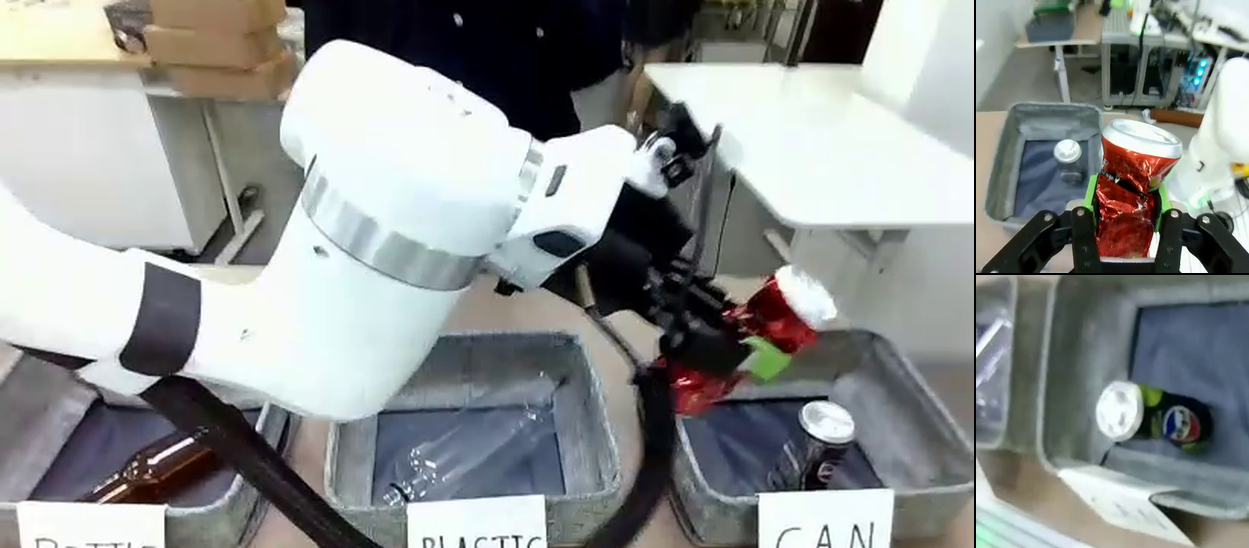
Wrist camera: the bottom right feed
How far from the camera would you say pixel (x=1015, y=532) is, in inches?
From where the picture was taken, pixel (x=1015, y=532) is about 36.6 inches away.
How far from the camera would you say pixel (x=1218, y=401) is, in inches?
From where the picture was taken, pixel (x=1218, y=401) is about 19.2 inches away.
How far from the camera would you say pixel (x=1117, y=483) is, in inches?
From where the picture was taken, pixel (x=1117, y=483) is about 17.8 inches away.
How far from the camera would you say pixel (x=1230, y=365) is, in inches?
From where the picture was taken, pixel (x=1230, y=365) is about 19.1 inches away.
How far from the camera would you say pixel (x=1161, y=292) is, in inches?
From where the picture was taken, pixel (x=1161, y=292) is about 21.2 inches away.
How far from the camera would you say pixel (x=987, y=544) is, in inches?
From where the picture was taken, pixel (x=987, y=544) is about 39.3 inches away.
